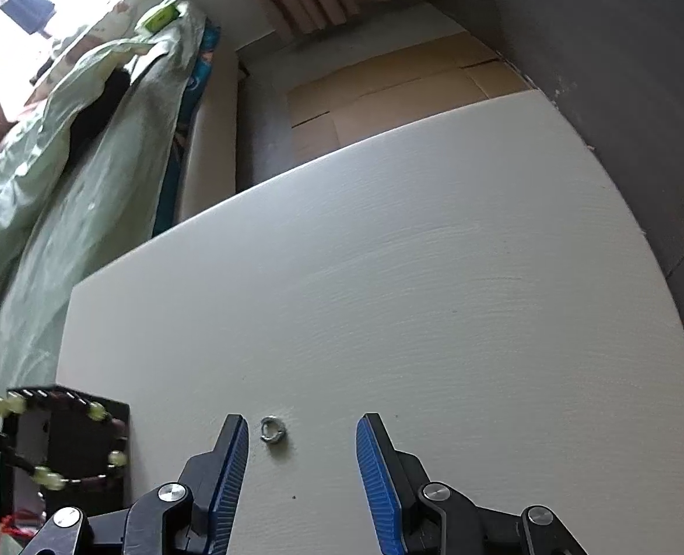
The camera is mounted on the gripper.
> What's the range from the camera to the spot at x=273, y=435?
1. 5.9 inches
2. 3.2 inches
1. 5.9 inches
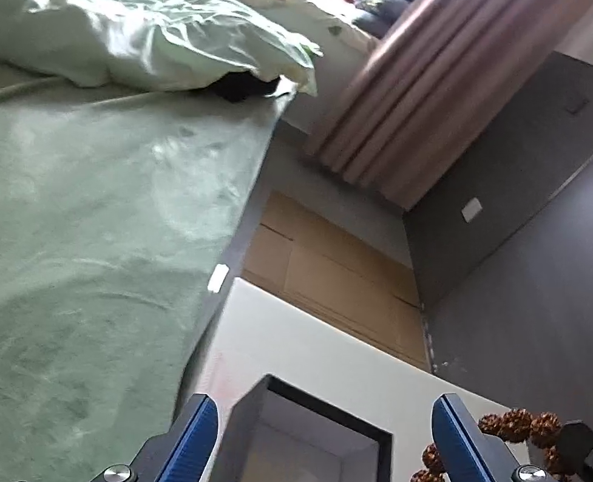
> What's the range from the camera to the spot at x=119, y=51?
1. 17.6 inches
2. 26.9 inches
1. 17.6 inches
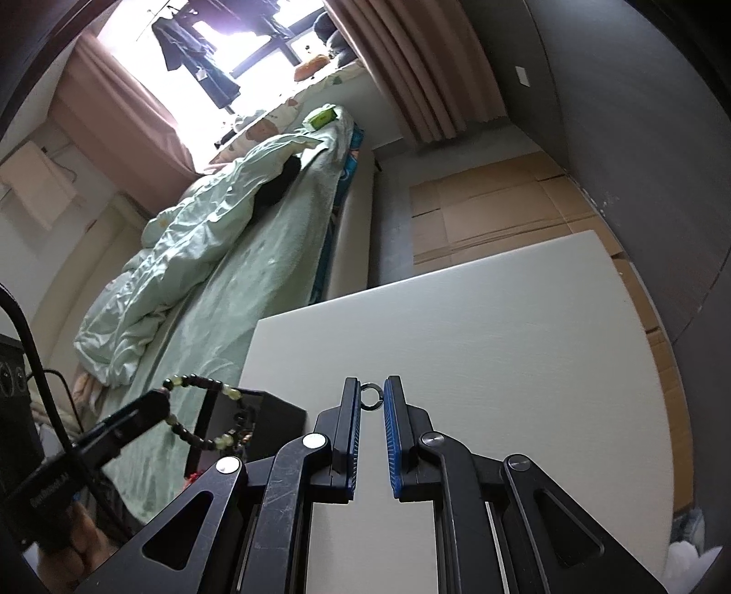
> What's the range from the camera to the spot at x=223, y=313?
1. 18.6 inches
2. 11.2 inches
1. 18.6 inches
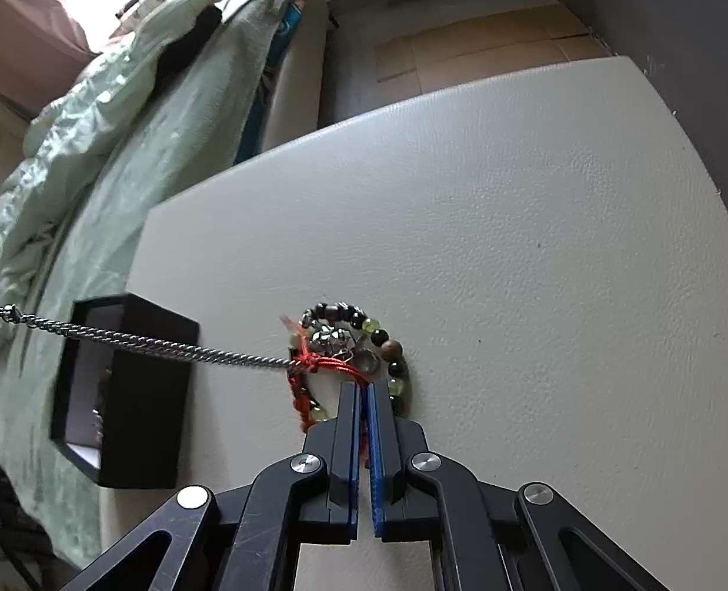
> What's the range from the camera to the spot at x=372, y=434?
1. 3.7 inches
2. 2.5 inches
1. 3.7 inches
